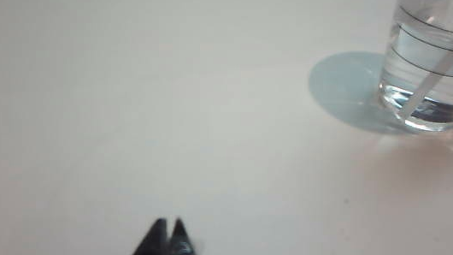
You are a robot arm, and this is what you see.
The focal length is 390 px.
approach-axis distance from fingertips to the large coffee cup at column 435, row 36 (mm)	161
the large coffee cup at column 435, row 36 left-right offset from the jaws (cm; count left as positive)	-15
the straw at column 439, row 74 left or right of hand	right
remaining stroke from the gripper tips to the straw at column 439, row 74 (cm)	16
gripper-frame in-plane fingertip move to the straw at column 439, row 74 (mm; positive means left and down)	(-160, 42)
